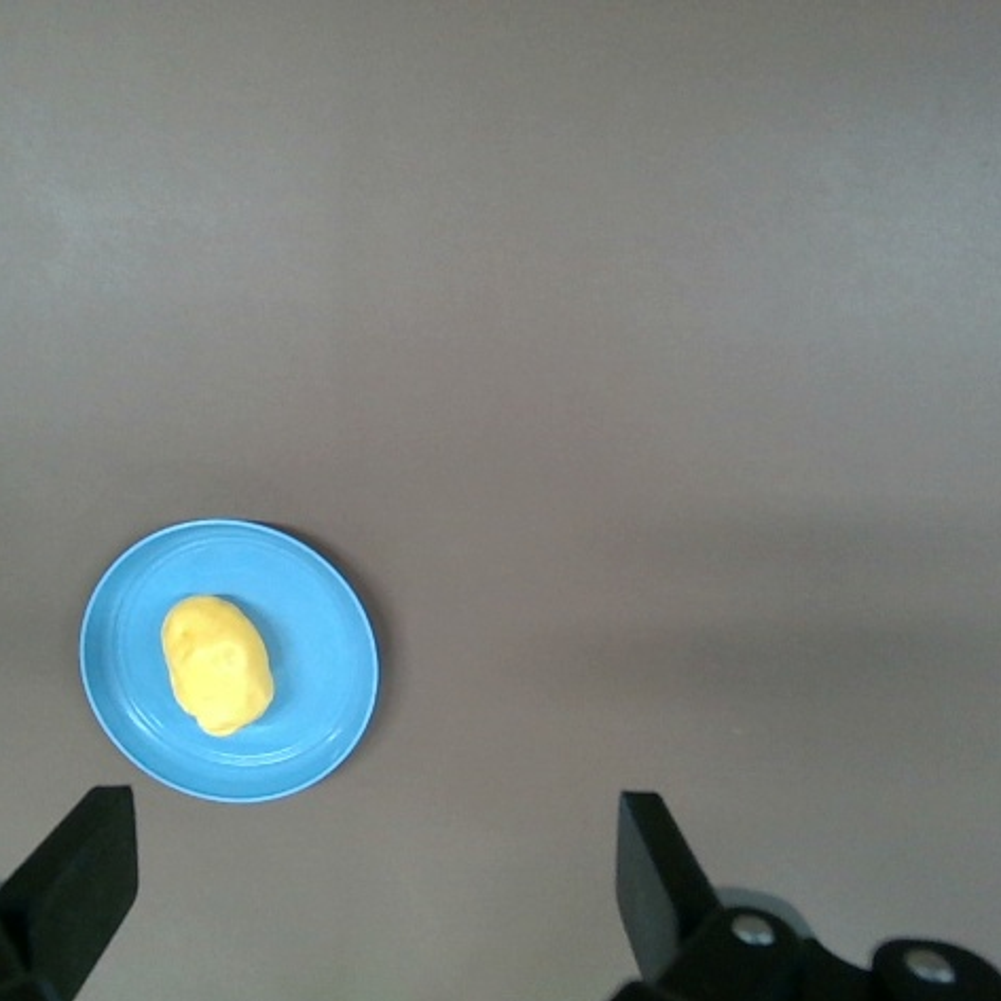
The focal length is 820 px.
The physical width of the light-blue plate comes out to 0.198 m.
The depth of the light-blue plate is 0.540 m.
